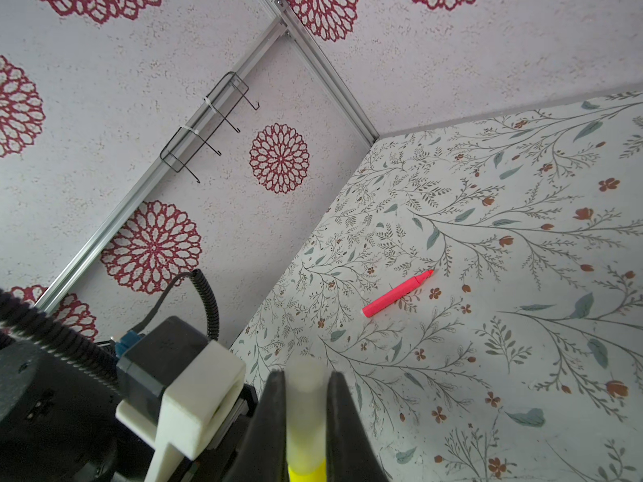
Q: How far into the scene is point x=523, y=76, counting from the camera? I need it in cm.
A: 45.3
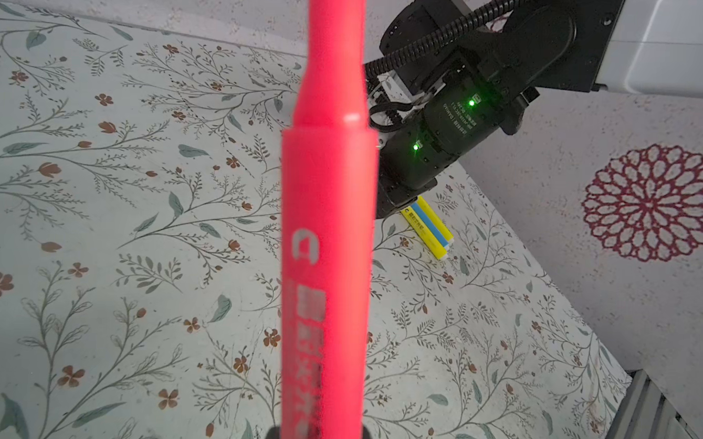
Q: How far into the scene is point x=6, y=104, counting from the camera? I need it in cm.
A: 29.7
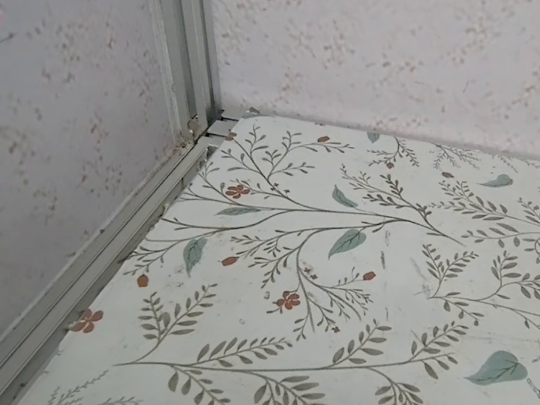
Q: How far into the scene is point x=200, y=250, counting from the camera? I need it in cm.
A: 32.1
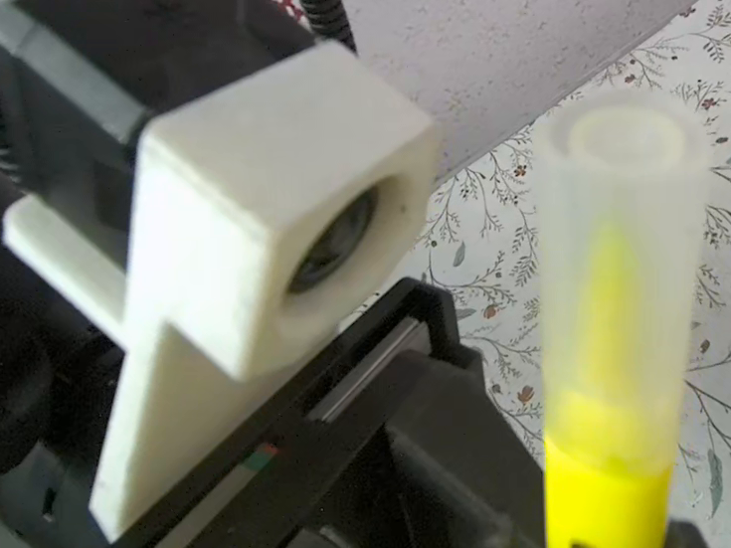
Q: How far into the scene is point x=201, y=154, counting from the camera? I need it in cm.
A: 8.2
